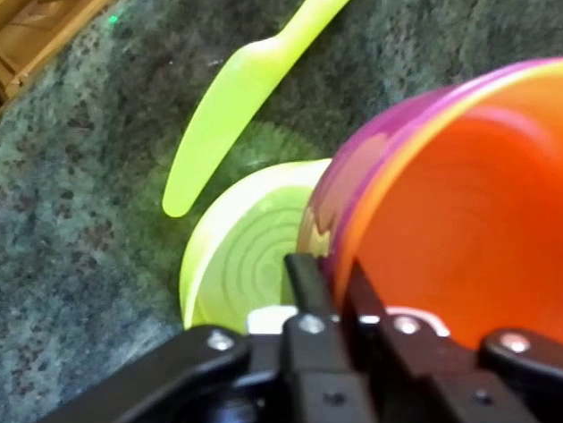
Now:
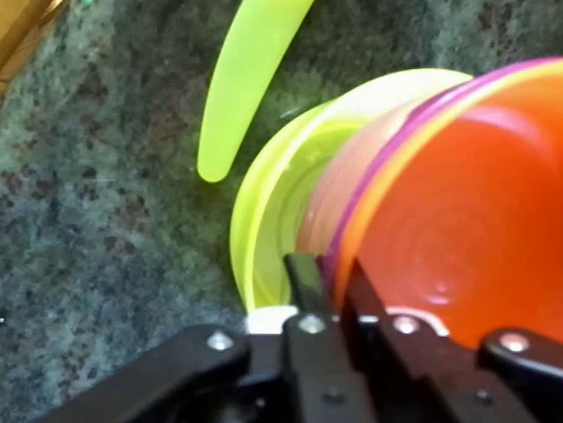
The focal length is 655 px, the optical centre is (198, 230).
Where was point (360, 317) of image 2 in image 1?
on the gripper
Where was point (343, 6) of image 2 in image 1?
[311, 81]
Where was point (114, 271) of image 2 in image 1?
[76, 281]
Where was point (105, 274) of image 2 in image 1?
[67, 282]
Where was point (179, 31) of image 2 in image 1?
[164, 84]
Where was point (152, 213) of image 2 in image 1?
[116, 236]
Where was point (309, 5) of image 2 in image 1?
[281, 78]
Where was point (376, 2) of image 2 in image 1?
[340, 81]
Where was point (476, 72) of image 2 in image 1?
hidden
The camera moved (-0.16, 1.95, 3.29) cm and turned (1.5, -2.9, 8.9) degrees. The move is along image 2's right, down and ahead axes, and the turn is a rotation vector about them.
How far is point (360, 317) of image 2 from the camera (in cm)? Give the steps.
Same point in image 1: it moves with the camera, so can't triangulate
Depth ≈ 13.7 cm
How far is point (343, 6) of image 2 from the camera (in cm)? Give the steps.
Same point in image 1: (311, 81)
Lens distortion: small
With the camera's turn undone = (311, 81) rotated by (-1.5, 2.9, -8.9) degrees = (321, 79)
Disparity in y = 79 - 6 = 73 px
Pixels from centre = 79 - 230 = -151 px
Depth = (focal length × move down - pixels from centre × move ahead) / disparity = (655 × 1.95 - (-151) × 3.29) / 73 = (1277.25 - (-496.79)) / 73 = 1774.04 / 73 = 24.3 cm
